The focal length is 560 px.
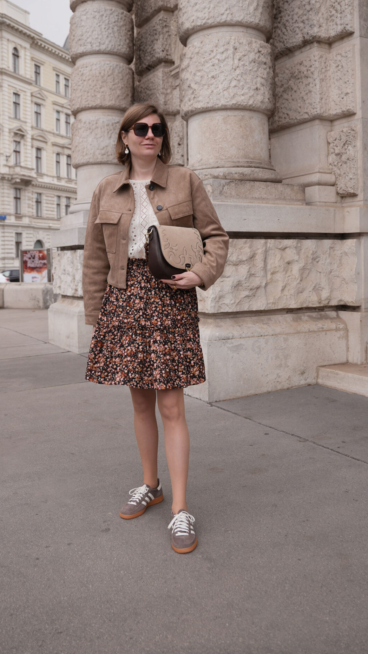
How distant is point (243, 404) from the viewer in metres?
4.46

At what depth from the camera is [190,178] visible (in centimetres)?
258

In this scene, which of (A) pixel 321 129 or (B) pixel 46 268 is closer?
(A) pixel 321 129

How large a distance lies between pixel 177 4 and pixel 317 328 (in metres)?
4.20

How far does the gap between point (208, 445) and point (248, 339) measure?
1318mm

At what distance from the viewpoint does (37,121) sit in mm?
48657

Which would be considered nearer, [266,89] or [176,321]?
[176,321]

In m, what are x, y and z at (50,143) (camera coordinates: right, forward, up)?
(-11.95, 49.14, 16.45)

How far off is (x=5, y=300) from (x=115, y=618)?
524 inches

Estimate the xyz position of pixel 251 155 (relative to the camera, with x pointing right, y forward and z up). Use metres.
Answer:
(0.60, 5.00, 1.54)

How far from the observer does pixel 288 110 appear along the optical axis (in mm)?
5408

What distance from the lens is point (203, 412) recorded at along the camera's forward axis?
167 inches

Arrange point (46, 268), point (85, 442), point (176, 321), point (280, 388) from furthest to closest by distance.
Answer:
point (46, 268)
point (280, 388)
point (85, 442)
point (176, 321)

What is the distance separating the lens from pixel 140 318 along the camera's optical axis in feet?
8.28

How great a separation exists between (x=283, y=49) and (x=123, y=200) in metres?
3.71

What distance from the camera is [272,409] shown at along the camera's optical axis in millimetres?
4316

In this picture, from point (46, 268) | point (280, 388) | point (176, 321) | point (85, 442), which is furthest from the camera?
point (46, 268)

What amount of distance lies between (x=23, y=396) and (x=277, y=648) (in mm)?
3418

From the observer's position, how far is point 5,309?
14.1 m

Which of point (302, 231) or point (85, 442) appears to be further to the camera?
point (302, 231)

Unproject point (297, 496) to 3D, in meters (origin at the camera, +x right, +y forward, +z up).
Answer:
(0.55, 2.82, -0.82)

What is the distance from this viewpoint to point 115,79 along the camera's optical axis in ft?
21.9

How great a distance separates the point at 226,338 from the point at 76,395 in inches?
53.0
